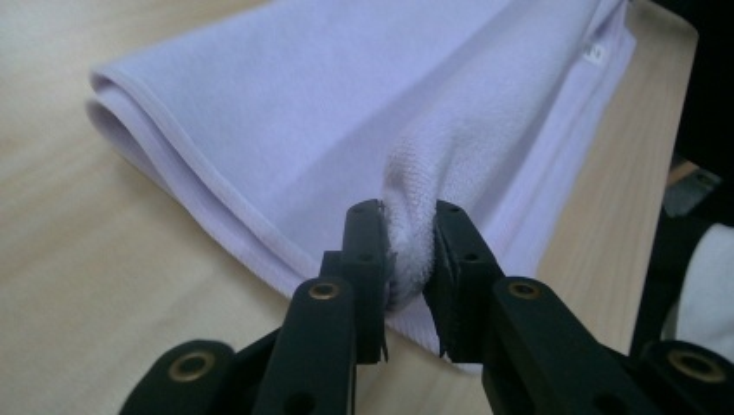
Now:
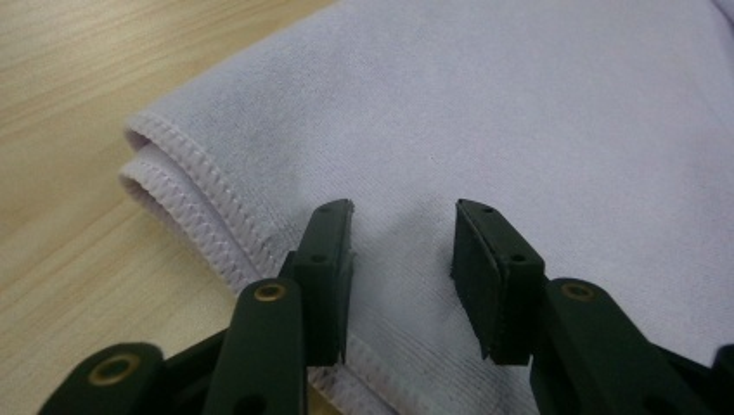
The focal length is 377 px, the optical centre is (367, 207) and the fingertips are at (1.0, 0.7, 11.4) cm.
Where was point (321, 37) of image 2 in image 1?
[244, 31]
